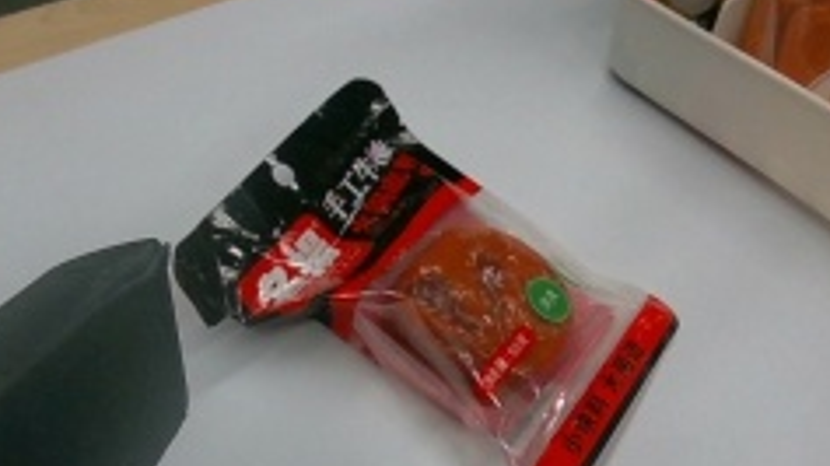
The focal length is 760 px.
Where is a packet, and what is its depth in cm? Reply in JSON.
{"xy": [358, 236], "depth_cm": 26.4}
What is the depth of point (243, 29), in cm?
37.0
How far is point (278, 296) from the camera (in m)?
0.247
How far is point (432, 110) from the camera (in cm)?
34.9
